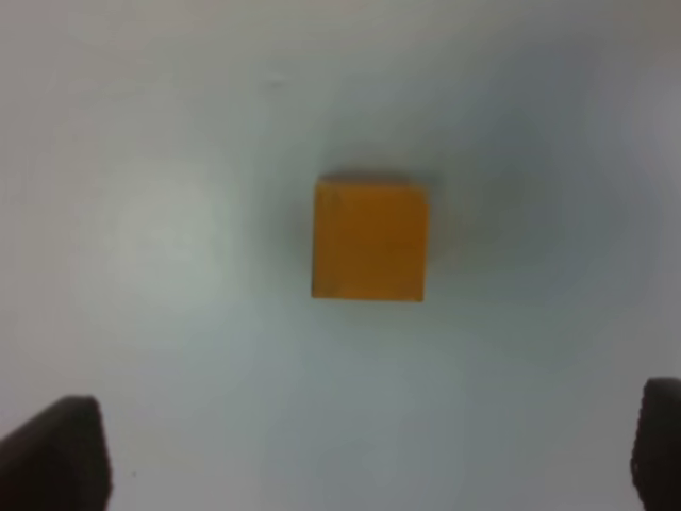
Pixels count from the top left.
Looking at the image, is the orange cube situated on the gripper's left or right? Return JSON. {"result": "right"}
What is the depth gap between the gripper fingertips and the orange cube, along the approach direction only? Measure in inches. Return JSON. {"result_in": 4}
